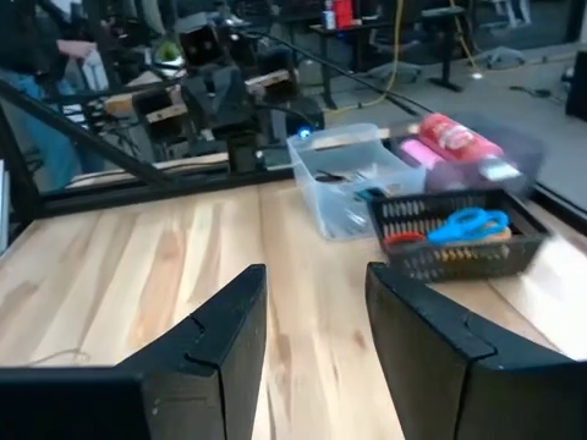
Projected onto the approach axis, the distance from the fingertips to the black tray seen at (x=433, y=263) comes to 245mm.
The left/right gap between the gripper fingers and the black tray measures 128mm to the right.
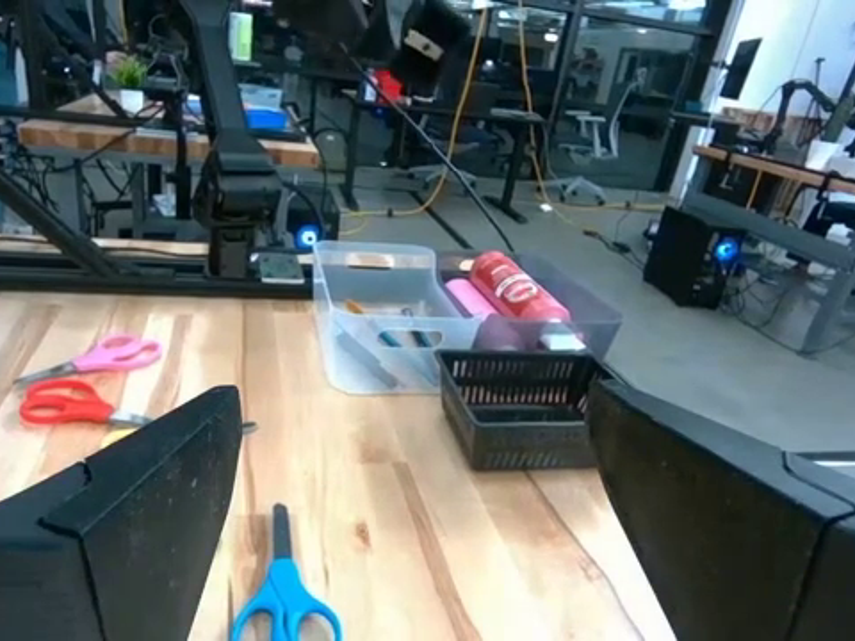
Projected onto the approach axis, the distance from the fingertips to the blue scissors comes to 144mm.
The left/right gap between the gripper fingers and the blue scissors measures 61mm to the left.
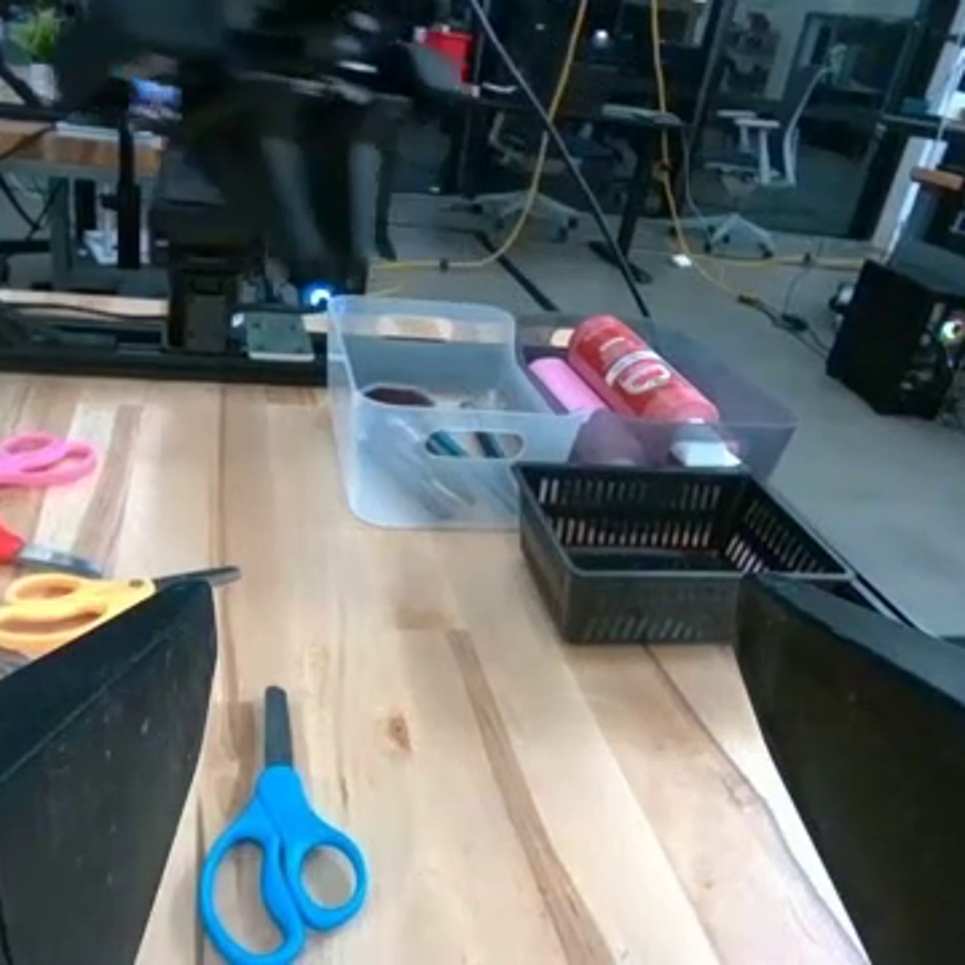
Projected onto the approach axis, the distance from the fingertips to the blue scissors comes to 157mm.
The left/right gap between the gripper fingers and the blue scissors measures 61mm to the left.
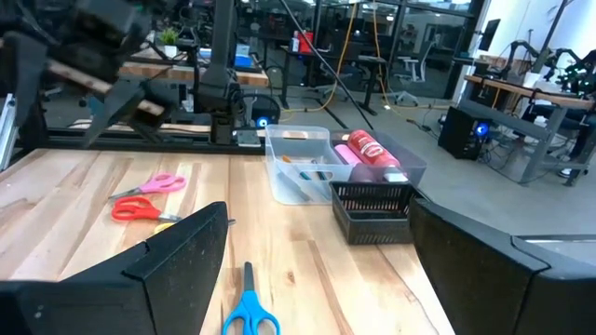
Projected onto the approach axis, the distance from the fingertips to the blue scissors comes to 144mm.
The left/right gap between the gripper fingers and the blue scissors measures 61mm to the left.
